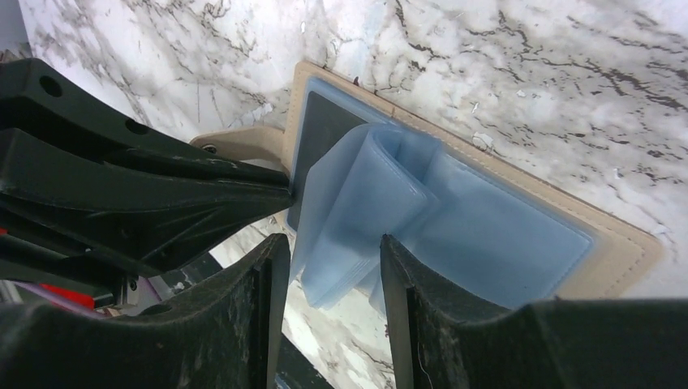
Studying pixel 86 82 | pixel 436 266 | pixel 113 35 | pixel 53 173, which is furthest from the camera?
pixel 86 82

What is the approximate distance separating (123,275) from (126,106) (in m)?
0.220

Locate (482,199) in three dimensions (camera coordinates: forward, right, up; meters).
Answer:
(0.133, 0.051, -0.001)

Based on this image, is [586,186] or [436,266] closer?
[586,186]

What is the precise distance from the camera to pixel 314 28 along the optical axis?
16.2 centimetres

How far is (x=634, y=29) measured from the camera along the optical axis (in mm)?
94

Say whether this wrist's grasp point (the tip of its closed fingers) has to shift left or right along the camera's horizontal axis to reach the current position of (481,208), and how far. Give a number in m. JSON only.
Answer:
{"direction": "right", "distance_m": 0.057}

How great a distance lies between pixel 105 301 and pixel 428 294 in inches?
6.35

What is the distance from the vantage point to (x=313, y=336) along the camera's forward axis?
0.829 ft

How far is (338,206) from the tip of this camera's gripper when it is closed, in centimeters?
1.7

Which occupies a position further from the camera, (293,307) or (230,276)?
(293,307)

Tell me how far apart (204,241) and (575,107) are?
0.177m

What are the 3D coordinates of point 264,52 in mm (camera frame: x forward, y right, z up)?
(188, -44, 77)

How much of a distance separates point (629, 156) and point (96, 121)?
0.620 ft

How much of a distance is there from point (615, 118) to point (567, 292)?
0.209 feet

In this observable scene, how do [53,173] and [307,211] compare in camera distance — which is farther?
[307,211]

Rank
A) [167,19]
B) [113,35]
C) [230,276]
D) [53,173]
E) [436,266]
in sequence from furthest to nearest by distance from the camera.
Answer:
[113,35] > [167,19] > [436,266] > [53,173] > [230,276]

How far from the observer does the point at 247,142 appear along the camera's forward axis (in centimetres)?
20.7

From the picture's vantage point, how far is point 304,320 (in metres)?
0.253

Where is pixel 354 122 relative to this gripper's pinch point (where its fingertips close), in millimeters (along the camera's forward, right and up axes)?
(8, 9, 52)

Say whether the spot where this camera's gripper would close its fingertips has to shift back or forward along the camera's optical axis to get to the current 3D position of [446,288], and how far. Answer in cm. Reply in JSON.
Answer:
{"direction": "back", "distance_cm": 6.2}

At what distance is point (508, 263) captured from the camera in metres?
0.134

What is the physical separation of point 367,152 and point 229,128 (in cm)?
12.8

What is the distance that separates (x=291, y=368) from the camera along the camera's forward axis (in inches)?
11.45

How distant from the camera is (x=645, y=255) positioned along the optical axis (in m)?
0.109

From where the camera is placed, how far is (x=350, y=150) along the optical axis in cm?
14.7

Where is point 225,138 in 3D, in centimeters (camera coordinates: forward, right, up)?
(19.8, -6.8, 3.3)
